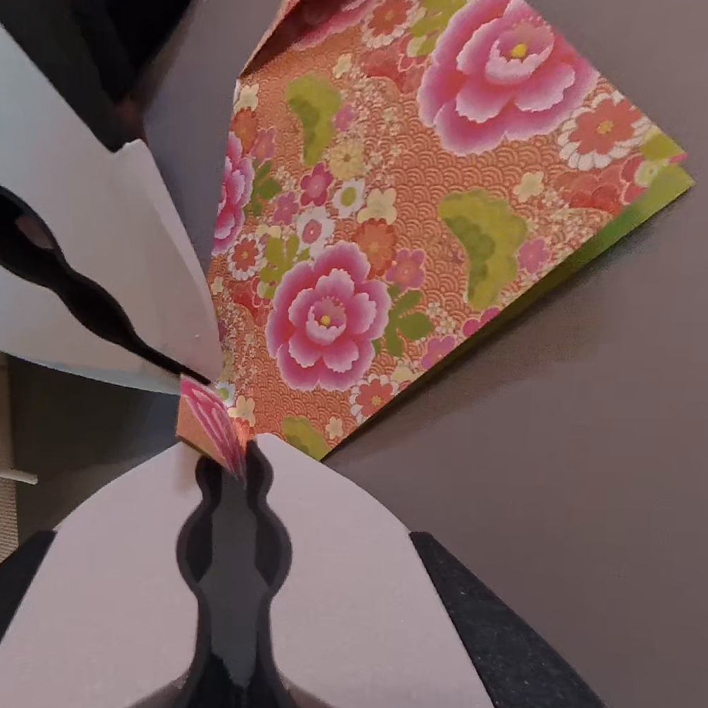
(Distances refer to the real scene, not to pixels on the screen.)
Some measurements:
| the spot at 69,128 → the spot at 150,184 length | 18 mm |
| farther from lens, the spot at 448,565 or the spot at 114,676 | the spot at 448,565 |
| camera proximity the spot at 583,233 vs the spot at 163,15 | the spot at 583,233 |
